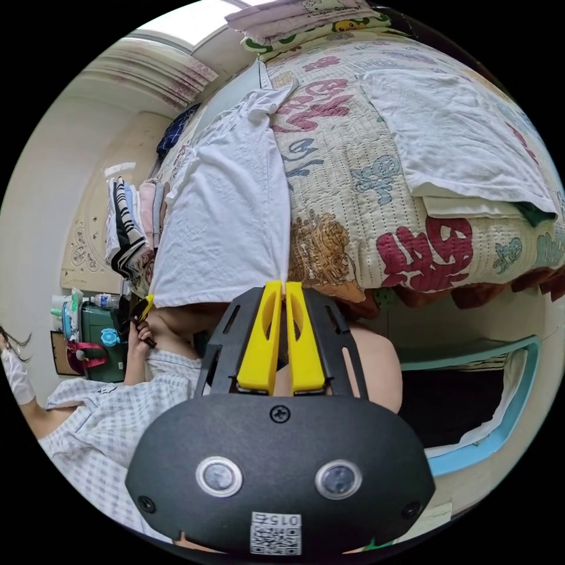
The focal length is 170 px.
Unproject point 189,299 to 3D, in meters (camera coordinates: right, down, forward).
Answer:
(-0.224, 0.031, 0.370)

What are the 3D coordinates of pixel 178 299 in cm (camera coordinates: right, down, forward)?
(-28.0, 3.5, 40.2)

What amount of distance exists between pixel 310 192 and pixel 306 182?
0.02 meters

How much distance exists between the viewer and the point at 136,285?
757 millimetres

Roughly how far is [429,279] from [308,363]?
8.74 inches

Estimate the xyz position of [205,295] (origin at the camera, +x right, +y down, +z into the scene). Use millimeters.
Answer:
(-162, 19, 335)

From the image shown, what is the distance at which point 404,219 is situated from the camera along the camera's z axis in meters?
0.17

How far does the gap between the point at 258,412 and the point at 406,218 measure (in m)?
0.24

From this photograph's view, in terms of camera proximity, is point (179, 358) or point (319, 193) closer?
point (319, 193)

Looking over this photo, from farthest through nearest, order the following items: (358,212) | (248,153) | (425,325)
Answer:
(425,325), (248,153), (358,212)

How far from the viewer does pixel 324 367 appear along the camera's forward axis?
6.4 cm

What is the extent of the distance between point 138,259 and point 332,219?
814 mm

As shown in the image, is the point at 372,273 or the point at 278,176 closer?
the point at 372,273

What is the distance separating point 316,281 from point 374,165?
0.20 m

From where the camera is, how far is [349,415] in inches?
1.67

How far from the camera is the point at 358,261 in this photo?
0.20m

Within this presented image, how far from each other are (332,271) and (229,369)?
20.2 centimetres

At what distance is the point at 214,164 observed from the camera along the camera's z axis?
1.234 feet

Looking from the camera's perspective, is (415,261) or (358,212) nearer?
(415,261)

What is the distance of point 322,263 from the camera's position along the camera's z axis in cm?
23.3

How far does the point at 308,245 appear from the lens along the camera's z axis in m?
0.24

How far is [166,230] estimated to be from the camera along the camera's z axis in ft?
1.68

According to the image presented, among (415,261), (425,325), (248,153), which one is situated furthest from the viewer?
(425,325)
